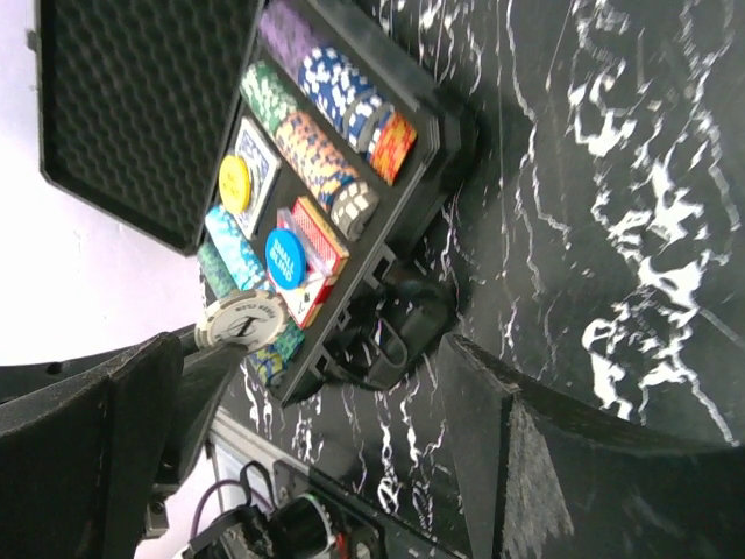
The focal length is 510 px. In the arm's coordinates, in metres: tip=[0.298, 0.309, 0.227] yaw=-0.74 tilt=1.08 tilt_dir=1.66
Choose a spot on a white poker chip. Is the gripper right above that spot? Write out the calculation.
White poker chip: at (245, 319)
Where the gripper would land: (628, 262)
Gap right in the image ≈ -0.074 m
Gap up in the image ≈ -0.015 m
Image right, in the arm's axes = (cos(yaw), sin(yaw)) = (cos(-0.74), sin(-0.74)) = (0.738, -0.674)
Image up, in the arm's axes = (-sin(yaw), cos(yaw)) = (0.674, 0.738)
Move = gap right × image right + gap up × image up = -0.074 × (0.738, -0.674) + (-0.015) × (0.674, 0.738) = (-0.065, 0.039) m
Target = tip + move = (0.298, 0.309) + (-0.065, 0.039) = (0.233, 0.348) m
Distance to move = √((-0.065)² + 0.039²) = 0.076 m
Lined up (within 0.02 m)? 0.076 ≥ 0.02, so no
